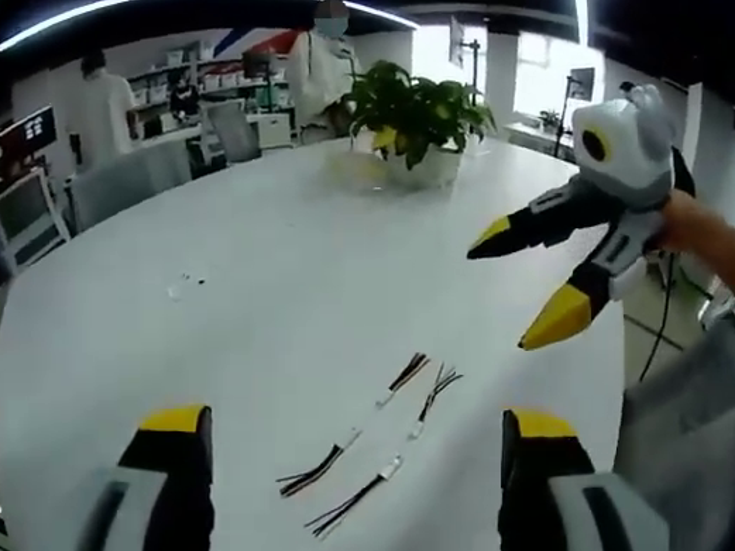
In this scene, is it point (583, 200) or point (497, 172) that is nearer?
point (583, 200)

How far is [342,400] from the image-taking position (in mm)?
271

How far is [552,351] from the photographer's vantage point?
31.4 cm

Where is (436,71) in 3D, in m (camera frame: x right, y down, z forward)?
(1.379, -4.026, 4.721)

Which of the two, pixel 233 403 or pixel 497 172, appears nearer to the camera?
pixel 233 403

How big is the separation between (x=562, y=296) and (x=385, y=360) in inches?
8.15

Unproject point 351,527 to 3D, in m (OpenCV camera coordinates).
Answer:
(-0.011, 0.198, 0.169)

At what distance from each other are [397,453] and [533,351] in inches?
8.25

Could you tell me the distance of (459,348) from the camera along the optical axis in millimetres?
325

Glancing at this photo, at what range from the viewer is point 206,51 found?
3.593 m

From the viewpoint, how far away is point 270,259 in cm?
46.8

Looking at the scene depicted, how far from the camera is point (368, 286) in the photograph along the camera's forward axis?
1.367 feet

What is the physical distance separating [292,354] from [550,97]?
568.3 centimetres

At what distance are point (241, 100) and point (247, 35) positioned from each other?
3502 millimetres

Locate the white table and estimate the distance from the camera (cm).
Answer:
[267, 275], 43.3 cm

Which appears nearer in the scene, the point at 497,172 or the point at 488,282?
the point at 488,282

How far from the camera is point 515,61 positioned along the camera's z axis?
12.541 ft

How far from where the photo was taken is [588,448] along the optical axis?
0.661 feet
